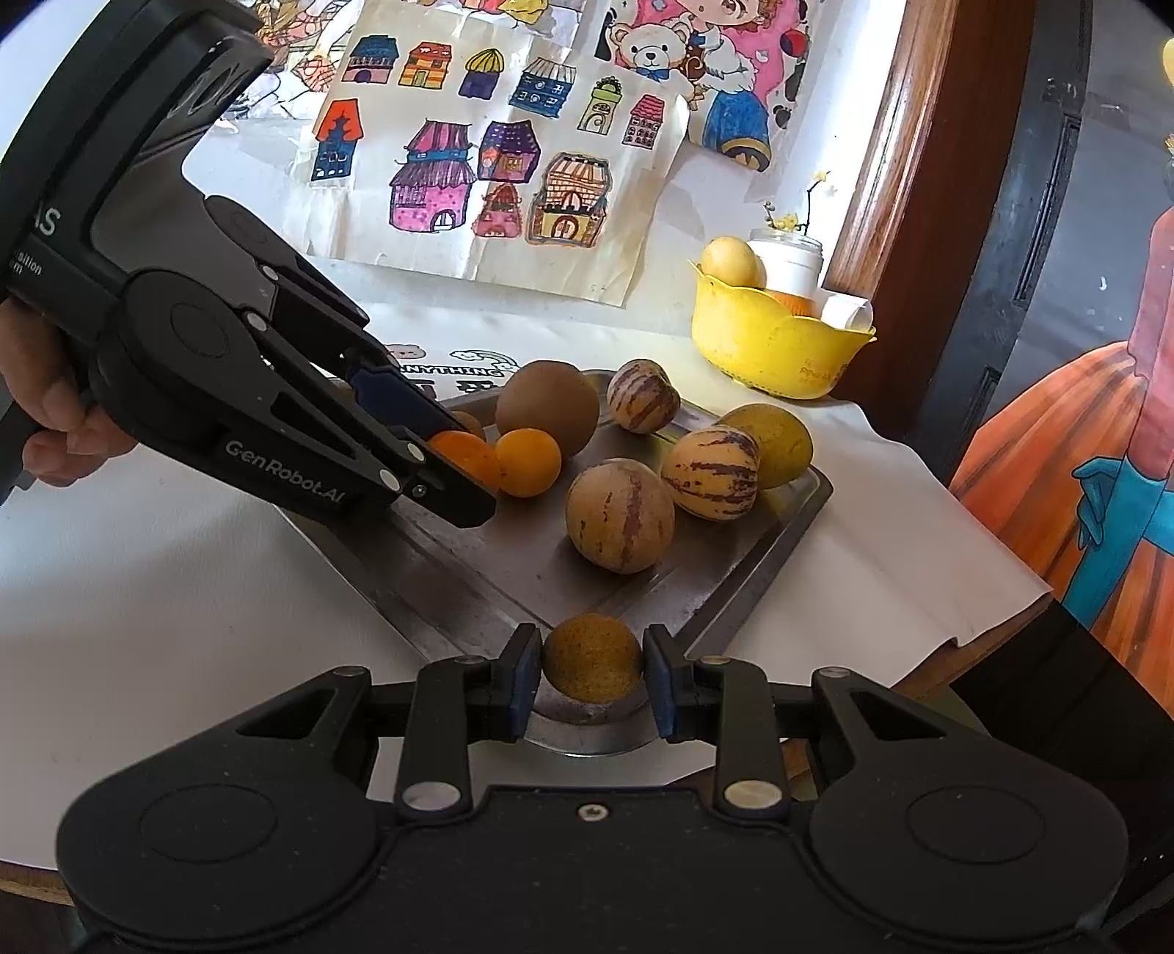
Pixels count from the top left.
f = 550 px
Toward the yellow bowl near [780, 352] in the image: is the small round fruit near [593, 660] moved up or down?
up
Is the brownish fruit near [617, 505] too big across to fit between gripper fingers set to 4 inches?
nope
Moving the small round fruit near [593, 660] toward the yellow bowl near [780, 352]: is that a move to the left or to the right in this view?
right
